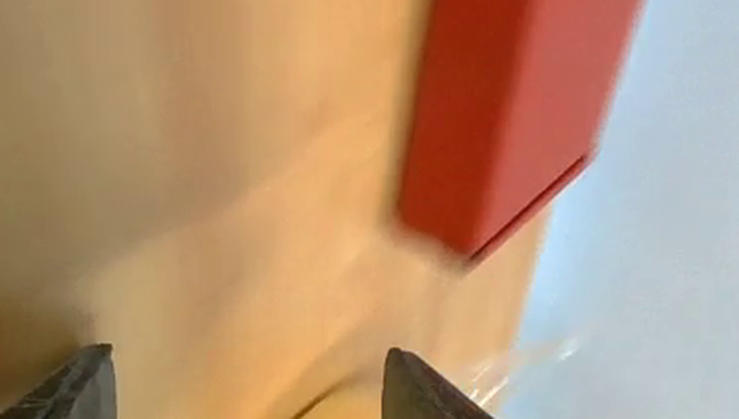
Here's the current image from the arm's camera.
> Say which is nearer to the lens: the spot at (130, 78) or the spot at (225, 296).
the spot at (130, 78)
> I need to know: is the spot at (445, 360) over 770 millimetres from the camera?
no
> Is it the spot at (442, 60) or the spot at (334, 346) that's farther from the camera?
the spot at (334, 346)
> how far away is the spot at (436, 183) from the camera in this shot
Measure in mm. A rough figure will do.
218 millimetres
